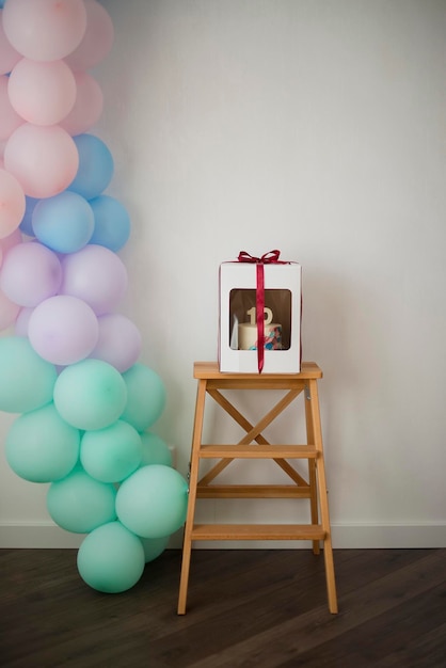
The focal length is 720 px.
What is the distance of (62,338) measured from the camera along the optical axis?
204cm

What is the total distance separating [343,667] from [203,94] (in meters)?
1.88

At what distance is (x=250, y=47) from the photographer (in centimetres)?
253

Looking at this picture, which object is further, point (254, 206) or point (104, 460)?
point (254, 206)

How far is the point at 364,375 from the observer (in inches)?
104

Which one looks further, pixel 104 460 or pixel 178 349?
pixel 178 349

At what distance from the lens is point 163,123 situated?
100 inches

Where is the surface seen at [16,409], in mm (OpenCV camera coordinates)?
(-613, 223, 2137)

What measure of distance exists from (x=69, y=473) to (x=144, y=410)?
1.00ft

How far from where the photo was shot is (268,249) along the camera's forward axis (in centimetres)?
259

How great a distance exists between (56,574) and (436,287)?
66.1 inches

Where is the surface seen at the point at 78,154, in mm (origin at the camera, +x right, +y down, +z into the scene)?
(-444, -552, 2211)

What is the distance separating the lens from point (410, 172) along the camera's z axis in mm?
2592

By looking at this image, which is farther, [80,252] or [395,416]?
[395,416]

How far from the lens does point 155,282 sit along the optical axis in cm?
260

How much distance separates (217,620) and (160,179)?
4.84 feet

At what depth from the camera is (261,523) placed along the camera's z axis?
268cm

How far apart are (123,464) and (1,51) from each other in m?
1.24

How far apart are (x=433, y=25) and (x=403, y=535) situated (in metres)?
1.85

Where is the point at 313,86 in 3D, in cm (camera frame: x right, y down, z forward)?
(32, -87, 254)

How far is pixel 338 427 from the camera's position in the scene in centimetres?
266
